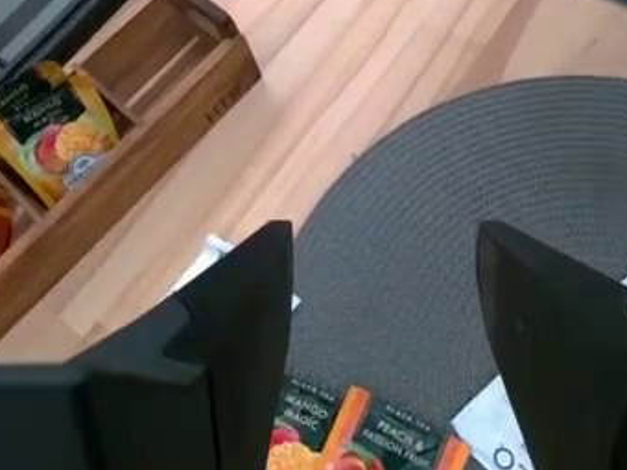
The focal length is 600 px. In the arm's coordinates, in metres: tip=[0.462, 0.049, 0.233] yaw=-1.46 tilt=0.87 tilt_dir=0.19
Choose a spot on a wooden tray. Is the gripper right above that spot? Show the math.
Wooden tray: at (170, 65)
Where the gripper would land: (395, 404)
Offset right in the picture ~ -0.142 m
Offset up in the picture ~ 0.215 m
Picture right, in the arm's axes = (cos(yaw), sin(yaw)) = (cos(-1.46), sin(-1.46)) = (0.111, -0.994)
Picture up, in the arm's axes = (-sin(yaw), cos(yaw)) = (0.994, 0.111)
Move = offset right * picture right + offset up * picture up = -0.142 * (0.111, -0.994) + 0.215 * (0.994, 0.111) = (0.198, 0.165) m
Target = tip + move = (0.462, 0.049) + (0.198, 0.165) = (0.660, 0.214) m
Distance to move = sqrt(0.198**2 + 0.165**2) = 0.258 m
Lined up (within 0.02 m)? 0.258 >= 0.02, so no
